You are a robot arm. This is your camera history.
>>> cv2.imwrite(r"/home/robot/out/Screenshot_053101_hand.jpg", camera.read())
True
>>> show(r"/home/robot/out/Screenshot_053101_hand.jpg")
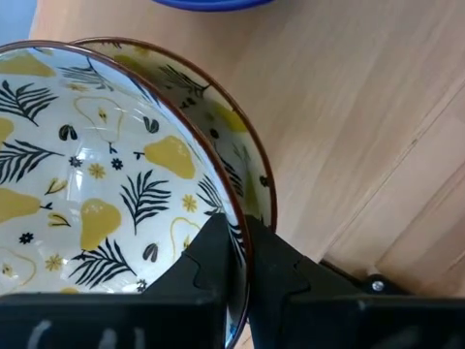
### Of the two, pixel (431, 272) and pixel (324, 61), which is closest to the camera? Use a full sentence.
Out of pixel (431, 272) and pixel (324, 61), closest to the camera is pixel (324, 61).

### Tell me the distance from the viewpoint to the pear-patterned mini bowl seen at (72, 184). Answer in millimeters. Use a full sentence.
The depth at the pear-patterned mini bowl seen at (72, 184) is 149 mm.

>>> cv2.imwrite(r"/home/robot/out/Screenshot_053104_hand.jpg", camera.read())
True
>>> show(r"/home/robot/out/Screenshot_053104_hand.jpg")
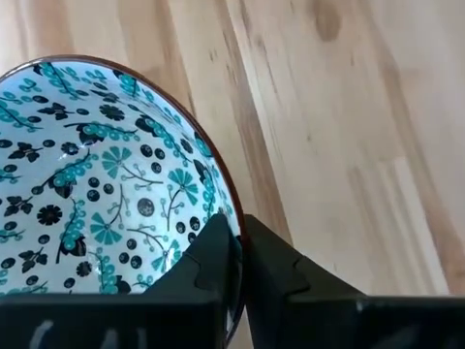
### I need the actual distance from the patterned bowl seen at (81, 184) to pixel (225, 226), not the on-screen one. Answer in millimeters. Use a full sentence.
The real-world distance between the patterned bowl seen at (81, 184) and pixel (225, 226) is approximately 95 mm.

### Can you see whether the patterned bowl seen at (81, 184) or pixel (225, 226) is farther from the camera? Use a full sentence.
Out of the patterned bowl seen at (81, 184) and pixel (225, 226), the one further from the camera is the patterned bowl seen at (81, 184).

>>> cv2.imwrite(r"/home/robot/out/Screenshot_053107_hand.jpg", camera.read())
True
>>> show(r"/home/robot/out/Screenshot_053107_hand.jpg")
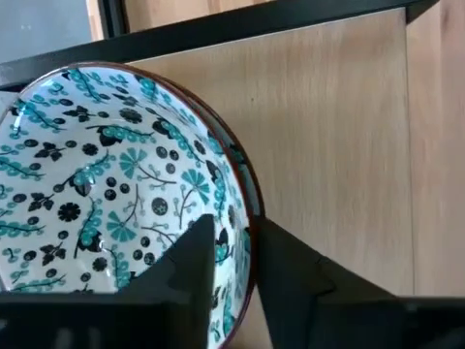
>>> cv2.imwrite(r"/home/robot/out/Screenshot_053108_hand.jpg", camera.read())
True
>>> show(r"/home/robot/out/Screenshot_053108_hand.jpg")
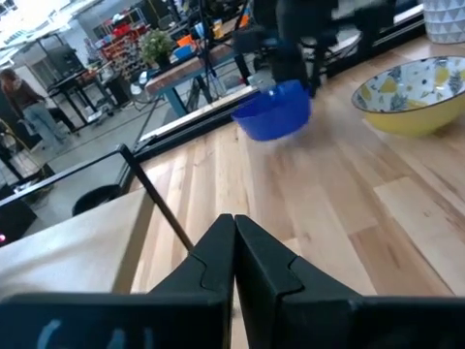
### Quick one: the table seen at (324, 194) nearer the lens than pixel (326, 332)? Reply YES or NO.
NO.

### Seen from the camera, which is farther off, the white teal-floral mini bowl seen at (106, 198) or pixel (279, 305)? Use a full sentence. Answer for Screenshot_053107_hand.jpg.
Between the white teal-floral mini bowl seen at (106, 198) and pixel (279, 305), the object deeper in the scene is the white teal-floral mini bowl seen at (106, 198).

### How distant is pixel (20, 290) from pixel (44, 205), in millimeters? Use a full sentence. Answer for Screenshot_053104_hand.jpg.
As the crow flies, pixel (44, 205) to pixel (20, 290) is 40 mm.

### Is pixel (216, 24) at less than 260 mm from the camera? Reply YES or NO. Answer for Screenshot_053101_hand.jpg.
YES.

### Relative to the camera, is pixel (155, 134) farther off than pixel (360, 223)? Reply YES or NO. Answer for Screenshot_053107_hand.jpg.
NO.

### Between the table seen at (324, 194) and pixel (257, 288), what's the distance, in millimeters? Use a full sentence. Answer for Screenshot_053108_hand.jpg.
Measured point to point, the table seen at (324, 194) and pixel (257, 288) are 299 mm apart.

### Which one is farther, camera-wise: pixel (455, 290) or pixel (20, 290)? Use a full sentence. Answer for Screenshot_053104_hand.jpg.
Comparing pixel (20, 290) and pixel (455, 290), the more distant object is pixel (455, 290).

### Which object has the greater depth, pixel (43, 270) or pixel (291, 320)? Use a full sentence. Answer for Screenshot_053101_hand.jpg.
Comparing pixel (291, 320) and pixel (43, 270), the more distant object is pixel (43, 270).

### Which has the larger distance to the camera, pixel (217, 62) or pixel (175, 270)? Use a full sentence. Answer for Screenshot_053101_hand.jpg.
Comparing how far pixel (217, 62) and pixel (175, 270) are from the camera, the farther is pixel (217, 62).

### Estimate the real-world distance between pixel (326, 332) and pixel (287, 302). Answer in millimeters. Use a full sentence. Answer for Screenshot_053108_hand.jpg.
In the real scene, pixel (326, 332) and pixel (287, 302) are separated by 14 mm, point to point.

